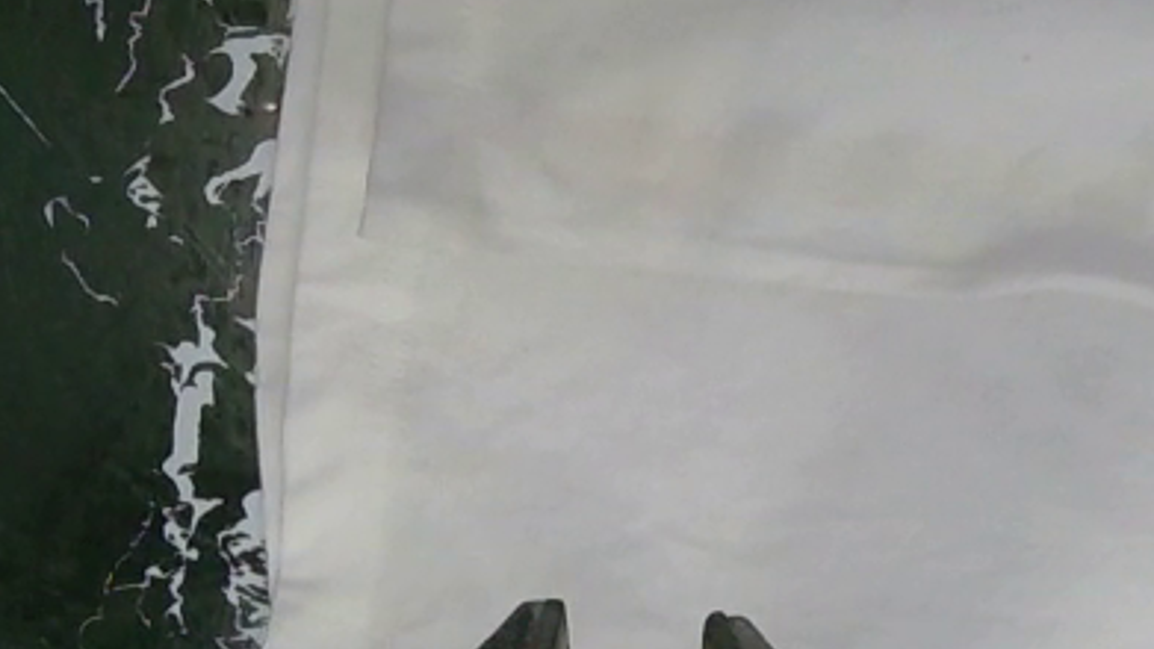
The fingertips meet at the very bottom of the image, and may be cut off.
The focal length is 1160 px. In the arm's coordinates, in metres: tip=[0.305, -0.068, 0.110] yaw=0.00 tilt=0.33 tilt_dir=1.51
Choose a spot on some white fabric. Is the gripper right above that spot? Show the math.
White fabric: pixel (978, 228)
Where the gripper would land: (633, 340)
Gap right in the image ≈ 0.065 m
Gap up in the image ≈ 0.025 m
Image right, in the arm's axes = (cos(yaw), sin(yaw)) = (cos(0.00), sin(0.00)) = (1.000, 0.000)
Image up, in the arm's axes = (-sin(yaw), cos(yaw)) = (0.000, 1.000)
Move = gap right × image right + gap up × image up = 0.065 × (1.000, 0.000) + 0.025 × (0.000, 1.000) = (0.065, 0.025) m
Target = tip + move = (0.305, -0.068) + (0.065, 0.025) = (0.370, -0.043) m
Length of the move = √(0.065² + 0.025²) = 0.070 m
Lined up (within 0.02 m)? 0.070 ≥ 0.02, so no
